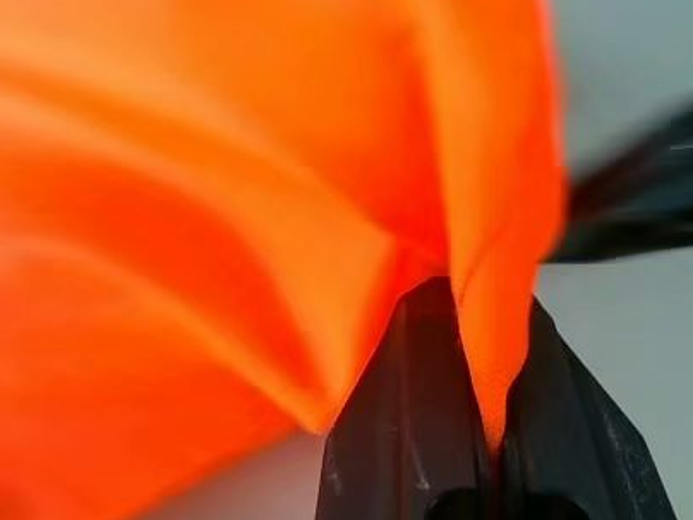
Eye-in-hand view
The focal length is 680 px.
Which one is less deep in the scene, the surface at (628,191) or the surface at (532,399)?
the surface at (532,399)
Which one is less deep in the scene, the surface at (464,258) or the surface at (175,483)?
the surface at (464,258)
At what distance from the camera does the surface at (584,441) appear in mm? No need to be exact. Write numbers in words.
sixty-three millimetres
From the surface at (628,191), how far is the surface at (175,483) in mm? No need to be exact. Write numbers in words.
eighty-five millimetres
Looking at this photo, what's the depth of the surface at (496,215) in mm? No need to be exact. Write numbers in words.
seventy-seven millimetres
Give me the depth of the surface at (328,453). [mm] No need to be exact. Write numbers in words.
sixty-five millimetres
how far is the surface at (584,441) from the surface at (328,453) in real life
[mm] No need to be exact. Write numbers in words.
twenty-four millimetres
